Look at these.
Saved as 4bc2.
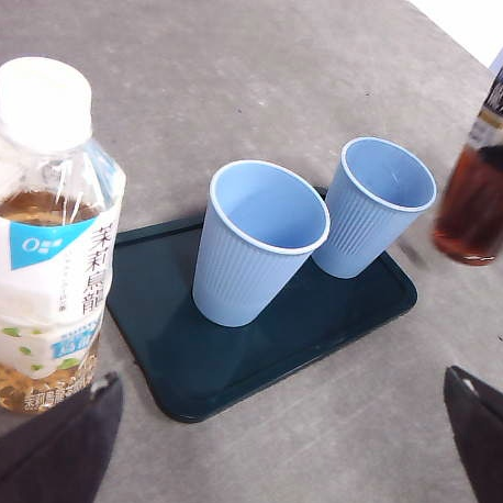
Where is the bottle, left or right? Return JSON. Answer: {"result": "left"}
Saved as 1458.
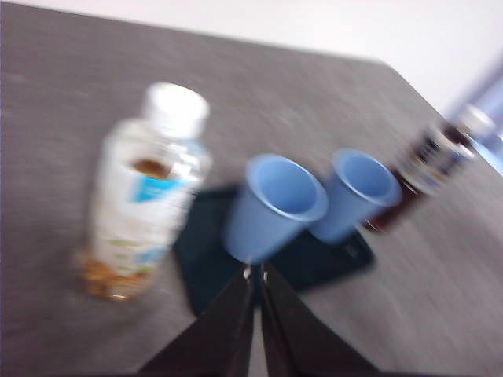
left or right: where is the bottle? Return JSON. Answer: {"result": "left"}
